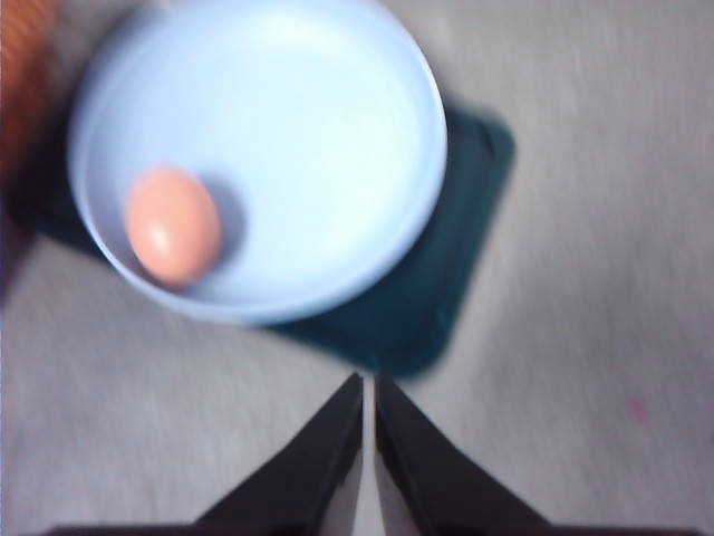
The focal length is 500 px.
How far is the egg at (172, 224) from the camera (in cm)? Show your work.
Physical span ~ 6.2 cm
Edge pixels: (146, 171), (199, 277)
Span in pixels = sqrt((199 - 146)**2 + (277 - 171)**2) = 119 px
Distance = focal length * physical span / span in pixels = 500 * 6.2 / 119 = 26.1 cm
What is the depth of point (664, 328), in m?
0.258
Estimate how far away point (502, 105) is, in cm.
31.2
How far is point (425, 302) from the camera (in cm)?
26.4
